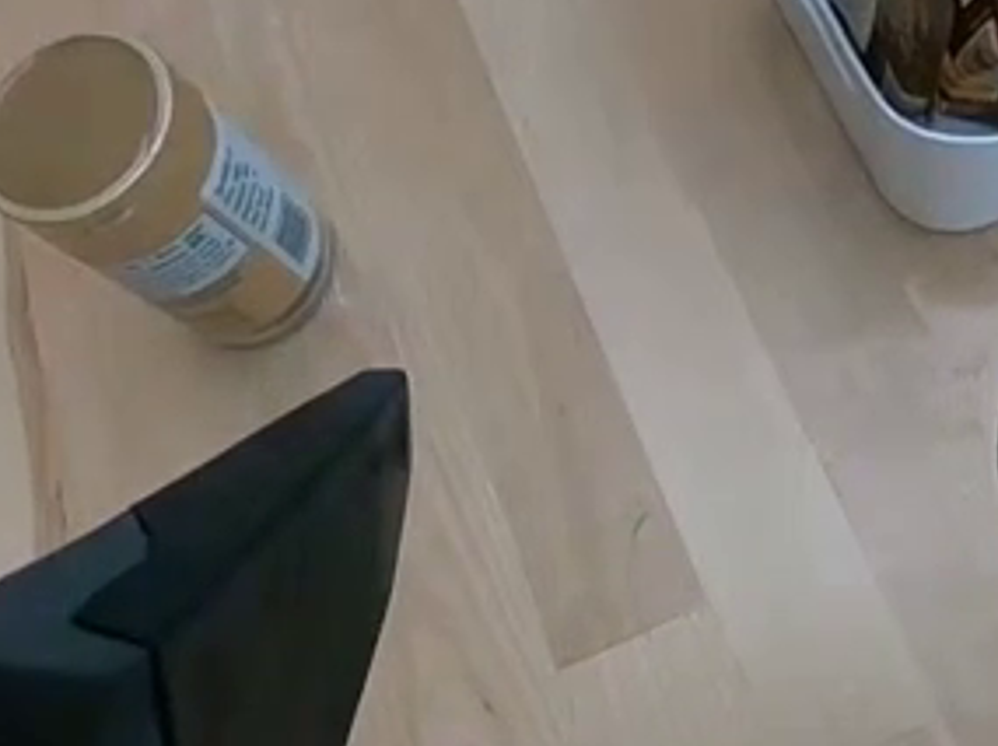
Is the gripper opening of 3 centimeters too narrow to fit around the tan jar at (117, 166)? Write 1 for yes and 0 for no. 1
Right or left: which way would the tan jar need to move to be horizontally centred in the frame? right
